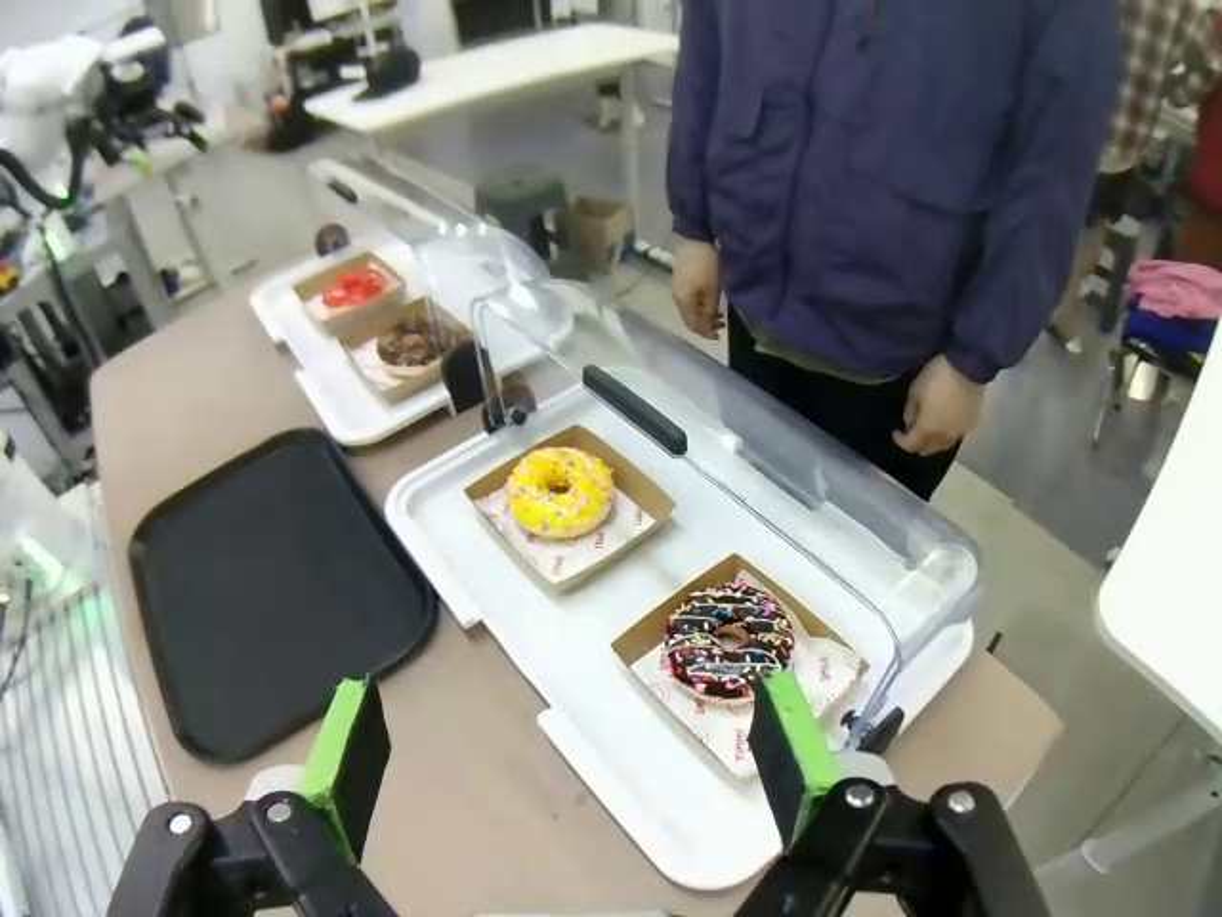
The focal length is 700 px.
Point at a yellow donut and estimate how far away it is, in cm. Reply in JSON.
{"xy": [562, 488], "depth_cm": 58.4}
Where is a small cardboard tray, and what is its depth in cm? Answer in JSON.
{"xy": [562, 564], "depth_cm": 56.1}
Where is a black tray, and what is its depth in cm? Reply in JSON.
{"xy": [277, 587], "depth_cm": 58.2}
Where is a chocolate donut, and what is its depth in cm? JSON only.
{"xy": [728, 635], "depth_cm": 49.0}
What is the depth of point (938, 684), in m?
0.443
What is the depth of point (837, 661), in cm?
46.1
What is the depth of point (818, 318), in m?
0.584
